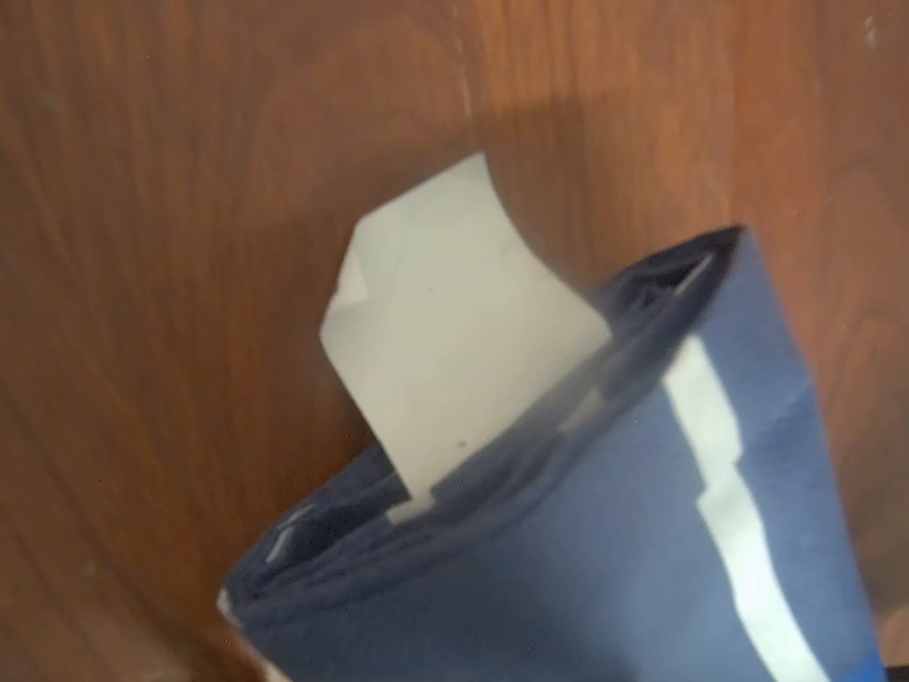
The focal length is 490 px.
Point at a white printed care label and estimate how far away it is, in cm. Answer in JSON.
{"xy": [457, 330], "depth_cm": 9.1}
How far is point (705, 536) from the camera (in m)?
0.082
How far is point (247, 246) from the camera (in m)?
0.078
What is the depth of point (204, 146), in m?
0.073
